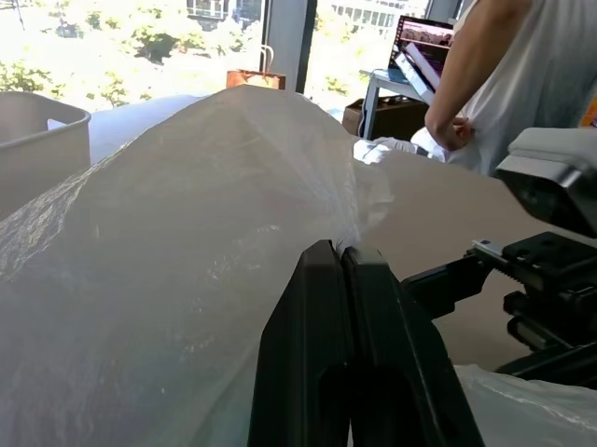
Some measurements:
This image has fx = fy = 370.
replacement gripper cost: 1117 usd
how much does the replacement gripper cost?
1117 usd
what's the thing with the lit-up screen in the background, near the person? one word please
laptop
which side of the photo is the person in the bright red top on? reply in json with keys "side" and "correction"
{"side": "right", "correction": "the person's top is white, not bright red"}
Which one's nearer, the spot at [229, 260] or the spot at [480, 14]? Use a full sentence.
Comparing the spot at [229, 260] and the spot at [480, 14], the smaller distance from the camera belongs to the spot at [229, 260].
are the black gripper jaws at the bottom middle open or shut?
shut, or very nearly
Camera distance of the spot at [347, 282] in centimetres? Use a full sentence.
Along the camera's viewing axis, the spot at [347, 282] is 7.5 cm out.
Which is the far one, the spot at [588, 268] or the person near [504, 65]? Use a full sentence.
Of the spot at [588, 268] and the person near [504, 65], the one farther from the camera is the person near [504, 65].
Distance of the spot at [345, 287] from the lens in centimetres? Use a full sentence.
The spot at [345, 287] has a depth from the camera of 7.4 cm.
